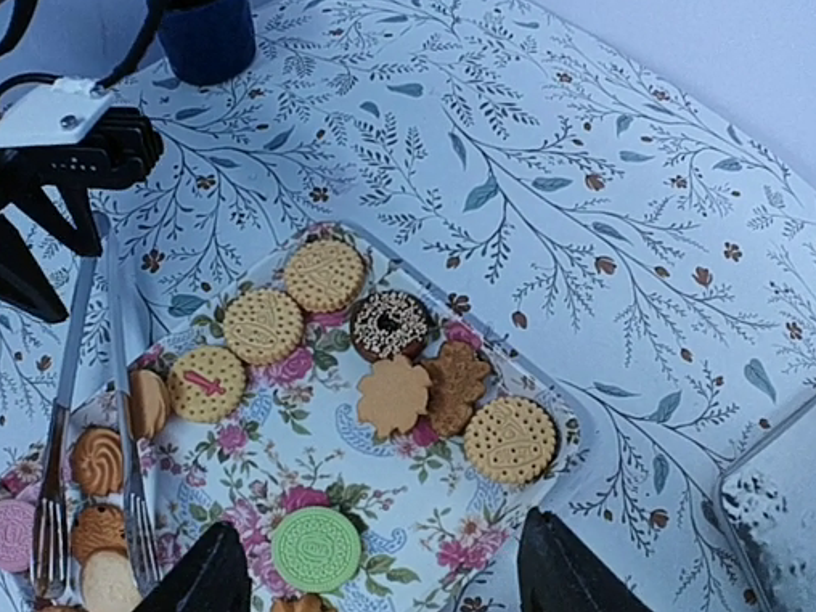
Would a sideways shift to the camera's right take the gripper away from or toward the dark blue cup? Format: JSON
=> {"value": "away from"}
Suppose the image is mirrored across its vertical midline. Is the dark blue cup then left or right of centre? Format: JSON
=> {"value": "right"}
